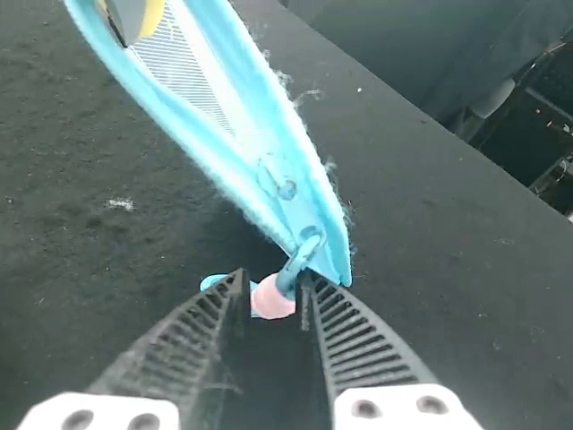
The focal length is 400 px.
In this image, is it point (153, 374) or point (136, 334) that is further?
point (136, 334)

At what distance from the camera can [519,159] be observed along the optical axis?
1392mm

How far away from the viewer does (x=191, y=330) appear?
0.339 ft

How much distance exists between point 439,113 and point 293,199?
0.630 meters

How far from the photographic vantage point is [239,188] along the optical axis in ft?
0.466

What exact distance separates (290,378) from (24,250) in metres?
0.171

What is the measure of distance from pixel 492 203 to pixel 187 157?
0.921ft

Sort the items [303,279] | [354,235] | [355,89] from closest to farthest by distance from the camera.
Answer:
[303,279], [354,235], [355,89]

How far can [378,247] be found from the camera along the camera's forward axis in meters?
0.309

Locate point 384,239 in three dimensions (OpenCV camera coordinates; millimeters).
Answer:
(71, 19, 316)

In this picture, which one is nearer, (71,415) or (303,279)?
(71,415)

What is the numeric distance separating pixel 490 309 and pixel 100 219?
283mm

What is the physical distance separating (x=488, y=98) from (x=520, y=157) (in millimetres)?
815

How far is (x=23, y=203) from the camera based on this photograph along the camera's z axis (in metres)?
0.251

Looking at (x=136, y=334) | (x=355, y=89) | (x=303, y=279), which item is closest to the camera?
(x=303, y=279)

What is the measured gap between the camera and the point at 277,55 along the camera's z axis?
429 mm

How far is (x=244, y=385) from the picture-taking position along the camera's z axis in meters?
0.224

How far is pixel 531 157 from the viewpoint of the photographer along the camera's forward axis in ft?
4.486

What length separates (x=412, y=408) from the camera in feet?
0.254

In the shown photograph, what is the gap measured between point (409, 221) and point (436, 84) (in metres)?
0.405

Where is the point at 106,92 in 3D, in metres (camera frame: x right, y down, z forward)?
(-0.153, -0.100, 0.330)

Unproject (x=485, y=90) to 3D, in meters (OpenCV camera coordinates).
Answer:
(0.318, -0.208, 0.672)

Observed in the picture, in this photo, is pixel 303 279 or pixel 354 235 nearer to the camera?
pixel 303 279
